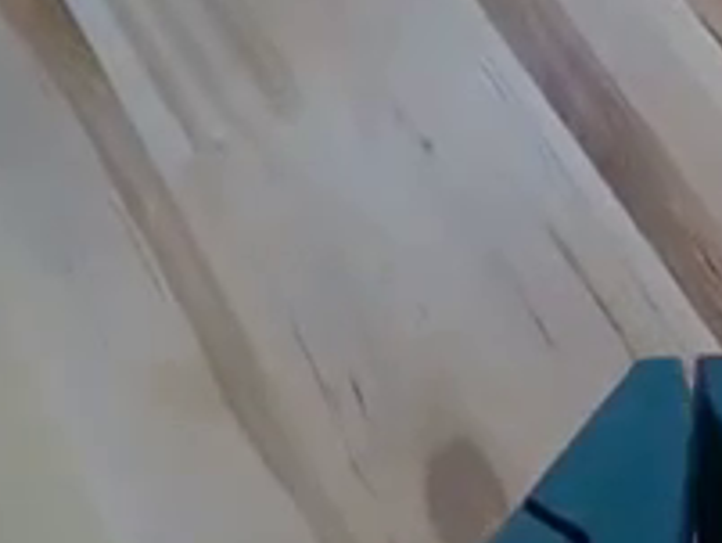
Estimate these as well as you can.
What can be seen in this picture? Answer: a streaked pale surface, teal gripper fingers
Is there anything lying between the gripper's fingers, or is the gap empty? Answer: Nothing can be seen between the gripper's fingers, just a narrow gap in front of the surface.
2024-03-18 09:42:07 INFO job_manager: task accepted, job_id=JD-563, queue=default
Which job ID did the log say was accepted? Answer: The log gives the job ID as JD-563.
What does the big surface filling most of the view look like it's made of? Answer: It looks like wood, with a visible grain and darker streaks.
distance from the spot at pixel x=662, y=343 to the desk at x=605, y=239 (cm)? Answer: 2.8 centimeters
In this image, is the spot at pixel x=314, y=343 over 10 centimeters away from the camera? Yes or no? Answer: yes
depth of the desk at x=605, y=239
Answer in cm. Answer: 26.6 centimeters
Of the spot at pixel x=145, y=142 and the spot at pixel x=662, y=343, which is a longer way from the camera? Answer: the spot at pixel x=145, y=142
